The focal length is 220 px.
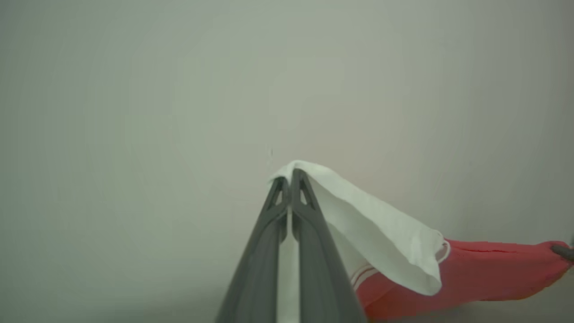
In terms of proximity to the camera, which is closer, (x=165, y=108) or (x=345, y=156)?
(x=165, y=108)

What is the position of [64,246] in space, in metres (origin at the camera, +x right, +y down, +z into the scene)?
(-0.429, 0.144, 0.397)

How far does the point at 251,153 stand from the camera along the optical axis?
1.474ft

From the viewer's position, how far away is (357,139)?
50.3 centimetres

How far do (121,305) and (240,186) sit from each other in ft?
1.21

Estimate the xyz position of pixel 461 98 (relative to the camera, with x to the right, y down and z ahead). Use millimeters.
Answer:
(452, -191, 551)

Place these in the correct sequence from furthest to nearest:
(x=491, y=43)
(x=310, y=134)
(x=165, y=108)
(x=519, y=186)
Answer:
(x=519, y=186)
(x=491, y=43)
(x=310, y=134)
(x=165, y=108)

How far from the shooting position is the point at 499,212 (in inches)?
27.46

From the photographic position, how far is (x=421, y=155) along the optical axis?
0.56 metres

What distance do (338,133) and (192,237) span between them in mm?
389

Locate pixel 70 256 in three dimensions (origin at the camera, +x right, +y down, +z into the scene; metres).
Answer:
(-0.425, 0.167, 0.405)

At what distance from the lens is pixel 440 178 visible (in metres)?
0.59

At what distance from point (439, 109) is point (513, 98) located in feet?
0.92

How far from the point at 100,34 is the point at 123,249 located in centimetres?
39.3

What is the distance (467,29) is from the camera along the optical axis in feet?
1.69

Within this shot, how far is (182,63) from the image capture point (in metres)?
0.38

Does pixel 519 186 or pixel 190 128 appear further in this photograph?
pixel 519 186

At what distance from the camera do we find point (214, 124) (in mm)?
418

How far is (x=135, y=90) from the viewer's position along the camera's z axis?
37.1 centimetres

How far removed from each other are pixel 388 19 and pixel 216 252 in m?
0.63

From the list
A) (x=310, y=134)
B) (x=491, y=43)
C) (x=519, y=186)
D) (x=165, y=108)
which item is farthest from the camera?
(x=519, y=186)

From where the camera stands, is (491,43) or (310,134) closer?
(310,134)

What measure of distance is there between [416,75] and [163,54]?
0.54m
